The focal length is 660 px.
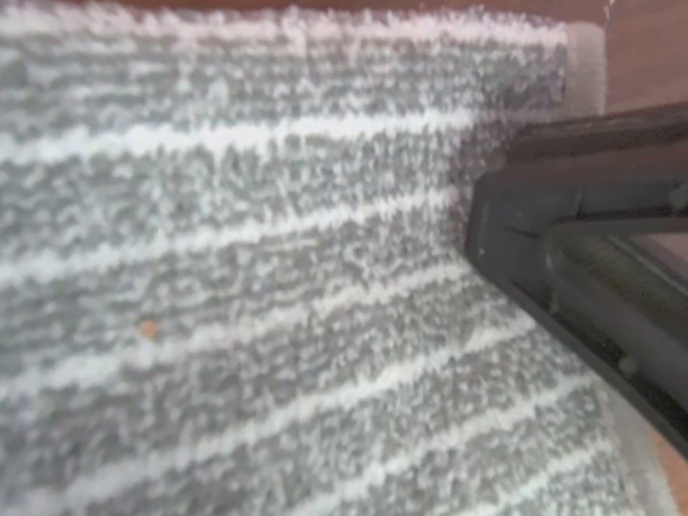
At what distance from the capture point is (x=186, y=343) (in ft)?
0.32

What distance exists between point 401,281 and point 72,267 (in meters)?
0.05

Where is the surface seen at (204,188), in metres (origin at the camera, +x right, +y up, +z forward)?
(-0.020, 0.009, 0.097)

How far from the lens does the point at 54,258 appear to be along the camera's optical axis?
0.09 m

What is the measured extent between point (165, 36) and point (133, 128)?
13mm

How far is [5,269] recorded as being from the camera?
87mm

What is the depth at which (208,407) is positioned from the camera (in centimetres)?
9.8

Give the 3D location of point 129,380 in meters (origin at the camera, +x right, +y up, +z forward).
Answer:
(-0.029, -0.016, 0.094)

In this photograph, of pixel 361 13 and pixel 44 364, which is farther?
pixel 361 13

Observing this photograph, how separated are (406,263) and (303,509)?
0.04 m

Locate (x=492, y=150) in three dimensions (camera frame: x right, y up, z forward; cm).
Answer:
(2.8, 1.8, 11.8)

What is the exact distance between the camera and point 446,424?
0.377 ft

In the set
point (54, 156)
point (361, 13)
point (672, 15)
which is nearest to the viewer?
point (54, 156)

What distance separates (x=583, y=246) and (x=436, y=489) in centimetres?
4.6

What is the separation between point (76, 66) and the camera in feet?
0.29

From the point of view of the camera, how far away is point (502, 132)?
11.9 centimetres

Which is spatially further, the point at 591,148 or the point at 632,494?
the point at 632,494

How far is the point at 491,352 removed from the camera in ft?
0.39

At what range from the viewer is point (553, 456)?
0.406ft

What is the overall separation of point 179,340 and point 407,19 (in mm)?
61

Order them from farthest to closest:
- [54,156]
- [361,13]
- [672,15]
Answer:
1. [672,15]
2. [361,13]
3. [54,156]
